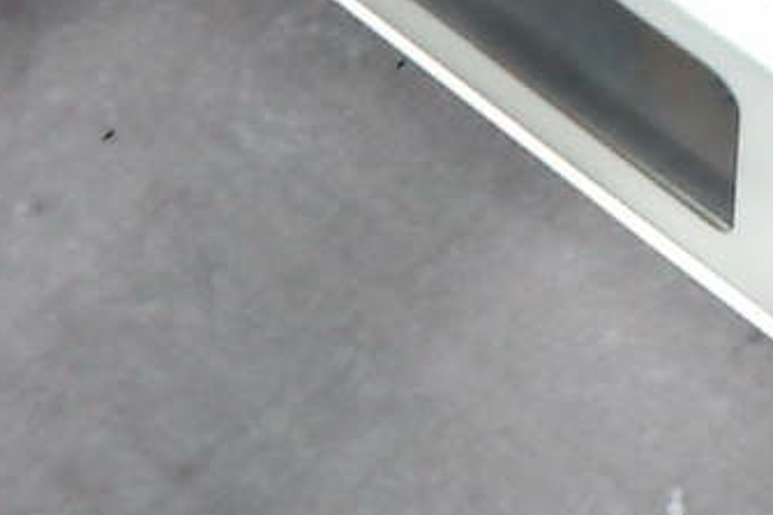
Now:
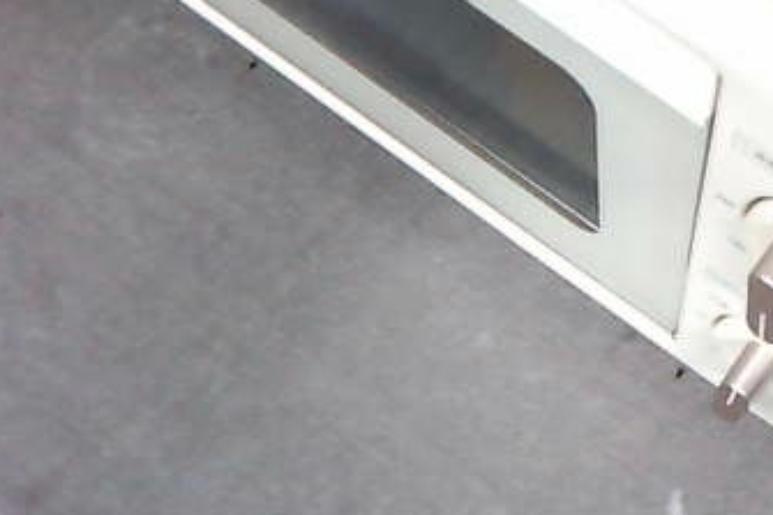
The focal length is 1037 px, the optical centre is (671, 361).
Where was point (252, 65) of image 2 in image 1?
[400, 64]
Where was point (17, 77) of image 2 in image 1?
[183, 74]
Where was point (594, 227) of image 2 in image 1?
[726, 227]
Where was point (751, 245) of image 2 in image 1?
out of view
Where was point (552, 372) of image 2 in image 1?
[677, 372]
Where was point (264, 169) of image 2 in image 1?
[407, 166]
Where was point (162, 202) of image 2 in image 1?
[312, 195]
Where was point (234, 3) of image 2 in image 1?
[387, 5]
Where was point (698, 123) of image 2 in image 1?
out of view
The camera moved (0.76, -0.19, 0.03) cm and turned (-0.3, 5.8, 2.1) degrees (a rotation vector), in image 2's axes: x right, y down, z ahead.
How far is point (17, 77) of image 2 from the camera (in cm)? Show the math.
In image 1: (183, 74)
Lens distortion: small
With the camera's turn undone = (183, 74) rotated by (0.3, -5.8, -2.1) degrees = (36, 73)
Parallax in x = 36 − 17 = 19 px
Pixels from centre = 36 − 671 = -635 px
Depth = (focal length × move right − pixels from centre × move ahead) / parallax = (1037 × 0.76 − (-635) × 0.03) / 19 = (788.12 − (-19.05)) / 19 = 807.17 / 19 = 42.5 cm
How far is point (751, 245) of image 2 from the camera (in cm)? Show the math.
In image 1: out of view, so can't triangulate
Depth ≈ 26.3 cm
